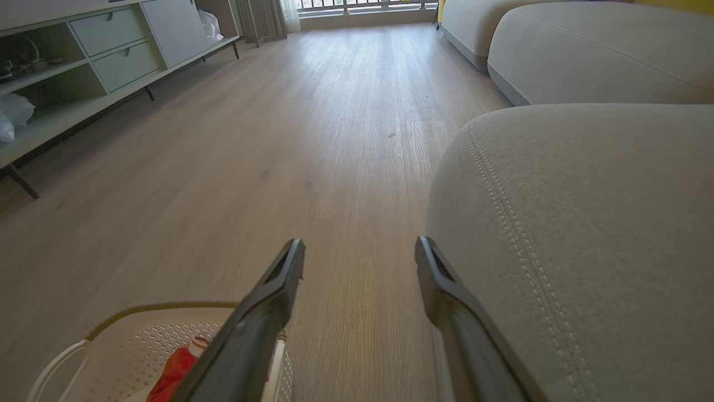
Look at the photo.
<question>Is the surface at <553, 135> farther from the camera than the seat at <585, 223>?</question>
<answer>yes</answer>
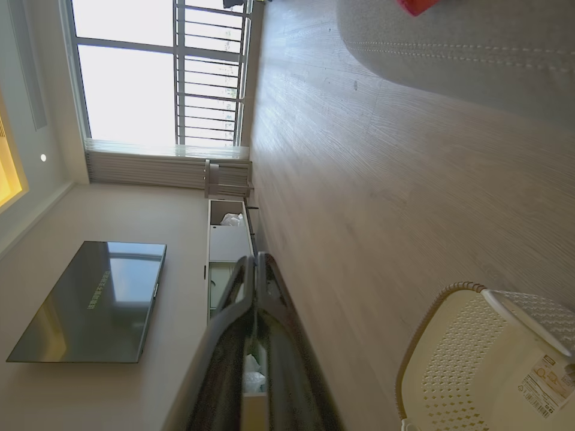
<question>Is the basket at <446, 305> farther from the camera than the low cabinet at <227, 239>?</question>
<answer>no</answer>
